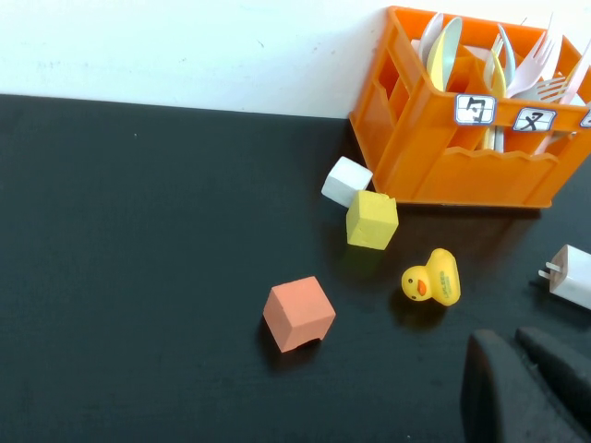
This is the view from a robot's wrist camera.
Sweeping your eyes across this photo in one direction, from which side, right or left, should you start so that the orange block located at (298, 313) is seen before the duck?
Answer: left
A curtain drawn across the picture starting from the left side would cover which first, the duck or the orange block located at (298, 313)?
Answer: the orange block
